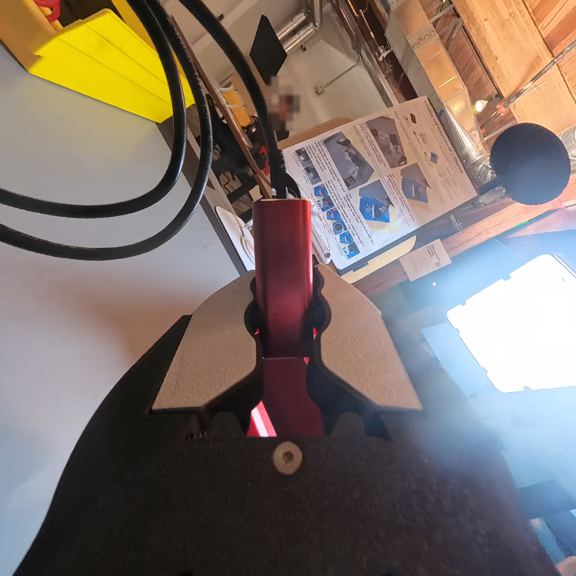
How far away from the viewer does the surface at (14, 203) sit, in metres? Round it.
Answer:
The camera is 0.10 m from the surface at (14, 203).
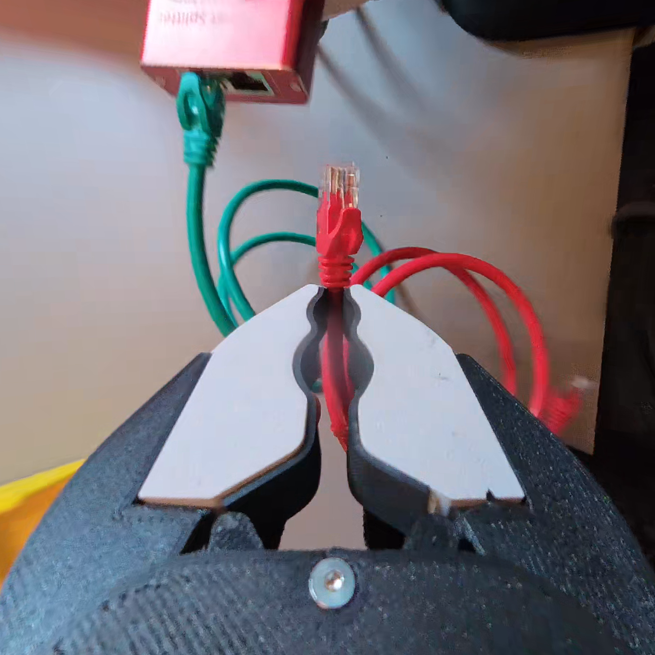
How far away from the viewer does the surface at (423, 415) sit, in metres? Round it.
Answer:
The camera is 0.08 m from the surface at (423, 415).
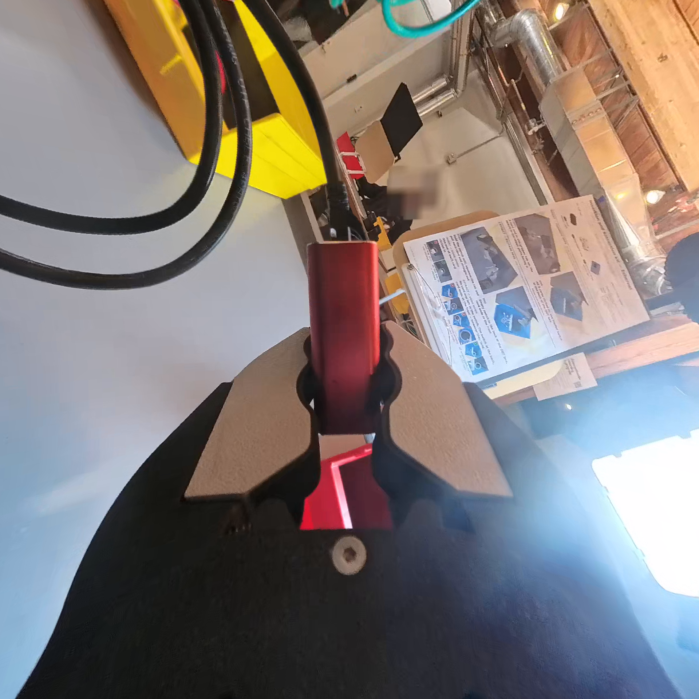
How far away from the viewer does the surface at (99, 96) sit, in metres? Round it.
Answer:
The camera is 0.21 m from the surface at (99, 96).
